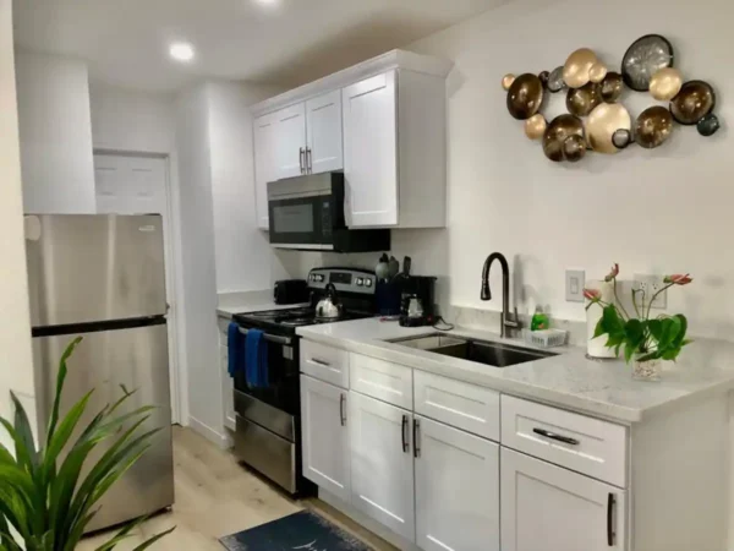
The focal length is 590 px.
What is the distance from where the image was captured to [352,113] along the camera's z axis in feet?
10.1

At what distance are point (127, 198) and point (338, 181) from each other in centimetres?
185

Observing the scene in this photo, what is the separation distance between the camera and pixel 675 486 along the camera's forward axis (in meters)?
1.78

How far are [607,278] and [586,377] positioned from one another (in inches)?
18.2

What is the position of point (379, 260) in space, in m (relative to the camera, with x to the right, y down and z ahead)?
(0.07, -0.09, 3.36)

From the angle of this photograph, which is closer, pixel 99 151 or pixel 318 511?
pixel 318 511

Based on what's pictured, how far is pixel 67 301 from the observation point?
2.71 metres

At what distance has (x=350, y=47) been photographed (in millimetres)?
3246

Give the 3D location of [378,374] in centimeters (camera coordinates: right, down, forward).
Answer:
(5, 42, 253)

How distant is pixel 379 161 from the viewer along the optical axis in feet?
9.59

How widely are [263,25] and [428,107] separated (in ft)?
2.95

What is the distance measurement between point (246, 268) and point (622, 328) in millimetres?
2699

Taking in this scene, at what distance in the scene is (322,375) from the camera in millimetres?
2891

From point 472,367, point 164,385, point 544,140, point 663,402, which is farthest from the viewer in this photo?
point 164,385

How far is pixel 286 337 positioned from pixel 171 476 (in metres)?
0.94

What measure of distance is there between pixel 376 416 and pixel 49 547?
1.45m

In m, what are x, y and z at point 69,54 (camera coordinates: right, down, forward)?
(-1.67, -1.23, 3.31)

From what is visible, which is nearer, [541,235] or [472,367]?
[472,367]

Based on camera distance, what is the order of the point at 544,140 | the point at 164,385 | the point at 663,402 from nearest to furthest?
the point at 663,402
the point at 544,140
the point at 164,385

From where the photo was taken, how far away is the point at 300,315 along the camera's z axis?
3.51 m

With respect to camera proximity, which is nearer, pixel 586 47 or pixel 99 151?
pixel 586 47

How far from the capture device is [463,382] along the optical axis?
2.13 m

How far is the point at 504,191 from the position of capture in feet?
8.99
